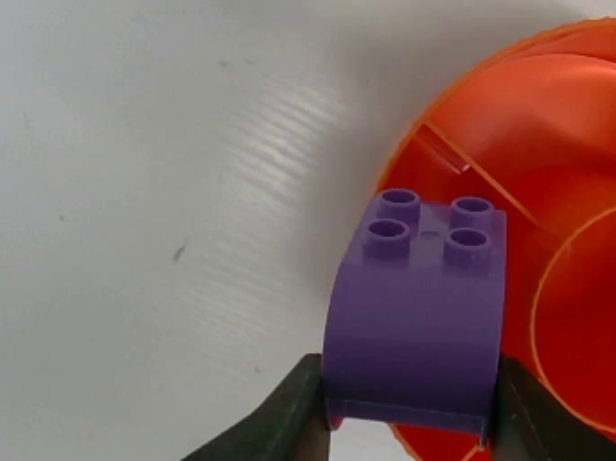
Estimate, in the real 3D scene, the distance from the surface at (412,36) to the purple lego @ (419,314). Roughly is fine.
0.17 m
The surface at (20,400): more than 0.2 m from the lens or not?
Yes
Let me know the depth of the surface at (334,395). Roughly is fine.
0.13 m
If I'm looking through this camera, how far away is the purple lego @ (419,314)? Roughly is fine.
0.13 m
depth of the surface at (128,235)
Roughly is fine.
0.29 m
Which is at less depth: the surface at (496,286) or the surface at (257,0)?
The surface at (496,286)
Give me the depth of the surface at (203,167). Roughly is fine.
0.28 m
